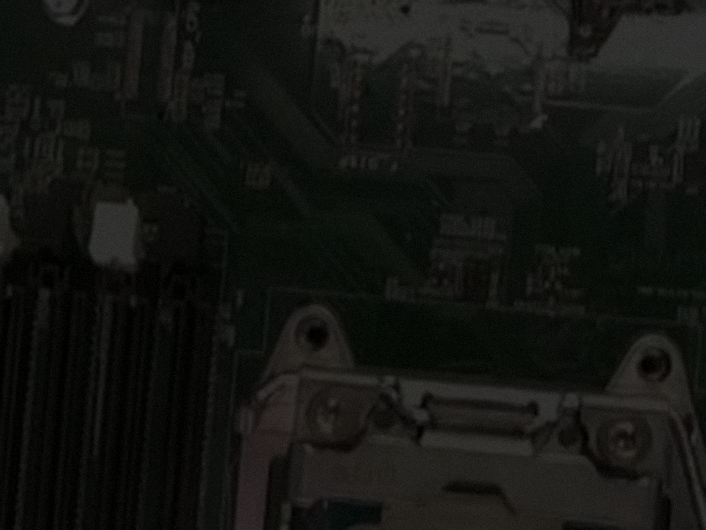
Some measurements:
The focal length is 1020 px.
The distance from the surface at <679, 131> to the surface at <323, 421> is 7 cm.
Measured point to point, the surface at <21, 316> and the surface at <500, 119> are 8 cm apart.
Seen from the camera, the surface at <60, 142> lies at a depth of 17 cm.
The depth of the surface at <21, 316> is 17 cm.
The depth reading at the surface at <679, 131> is 17 cm.
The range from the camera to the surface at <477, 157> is 17 cm.
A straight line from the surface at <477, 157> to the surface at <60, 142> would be 7 cm long.
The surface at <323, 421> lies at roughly 16 cm from the camera.
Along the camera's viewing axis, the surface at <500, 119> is 17 cm out.
